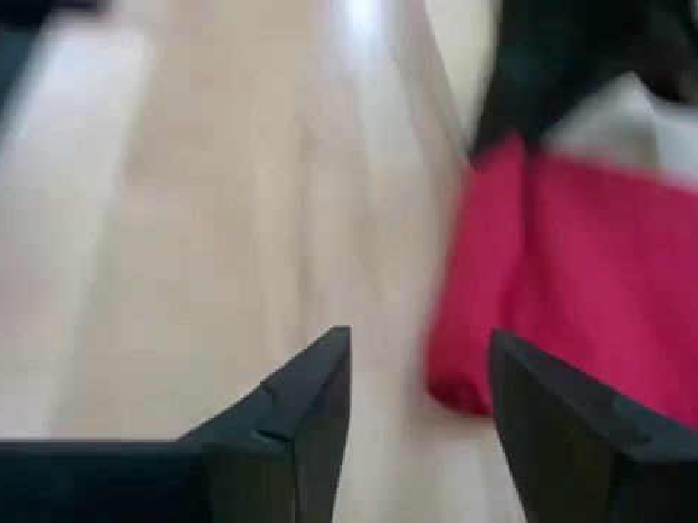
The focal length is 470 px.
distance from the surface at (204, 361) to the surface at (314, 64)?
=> 6.1 inches
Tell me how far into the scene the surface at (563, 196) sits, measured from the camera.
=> It's about 7.7 inches away.
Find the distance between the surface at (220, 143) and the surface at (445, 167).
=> 3.7 inches or so.
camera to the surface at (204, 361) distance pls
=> I'd estimate 5.7 inches.
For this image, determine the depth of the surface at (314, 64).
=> Depth: 9.1 inches.
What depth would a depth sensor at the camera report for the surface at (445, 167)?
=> Depth: 7.9 inches.
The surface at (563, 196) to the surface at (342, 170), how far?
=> Straight line: 3.7 inches.
